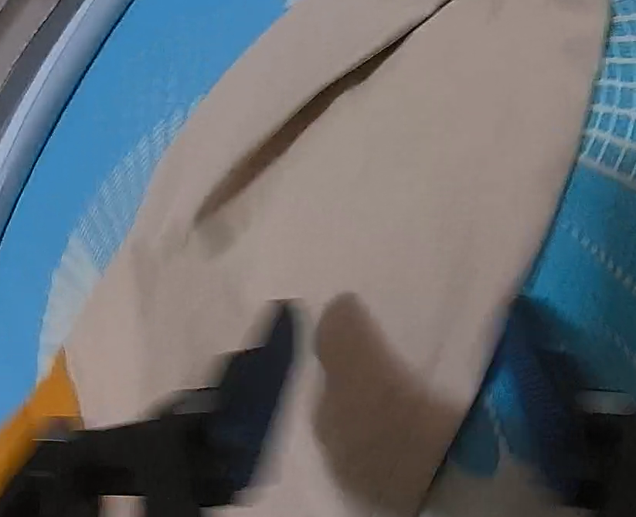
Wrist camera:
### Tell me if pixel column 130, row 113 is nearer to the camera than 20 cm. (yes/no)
no

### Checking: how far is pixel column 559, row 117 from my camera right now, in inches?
The depth is 4.4 in.

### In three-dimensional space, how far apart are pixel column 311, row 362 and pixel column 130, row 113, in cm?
Looks like 21.1 cm.

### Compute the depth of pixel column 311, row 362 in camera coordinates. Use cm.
Pixel column 311, row 362 sits about 13.3 cm away.

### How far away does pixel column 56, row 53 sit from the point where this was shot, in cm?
The depth is 42.4 cm.

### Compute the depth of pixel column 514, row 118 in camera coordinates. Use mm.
The camera is 121 mm from pixel column 514, row 118.

